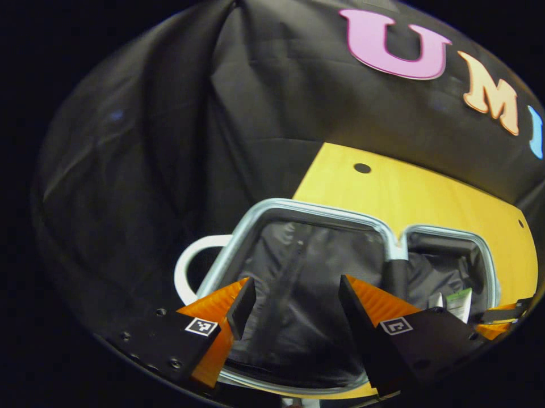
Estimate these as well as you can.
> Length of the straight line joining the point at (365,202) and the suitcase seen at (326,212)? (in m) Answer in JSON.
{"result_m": 0.186}
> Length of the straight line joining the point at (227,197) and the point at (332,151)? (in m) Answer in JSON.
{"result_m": 0.456}
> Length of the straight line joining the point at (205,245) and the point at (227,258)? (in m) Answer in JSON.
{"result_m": 0.052}
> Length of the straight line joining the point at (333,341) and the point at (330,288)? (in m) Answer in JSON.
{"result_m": 0.094}
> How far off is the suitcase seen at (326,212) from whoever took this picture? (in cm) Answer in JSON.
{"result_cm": 27.2}
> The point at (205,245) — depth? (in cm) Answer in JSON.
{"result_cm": 26.8}
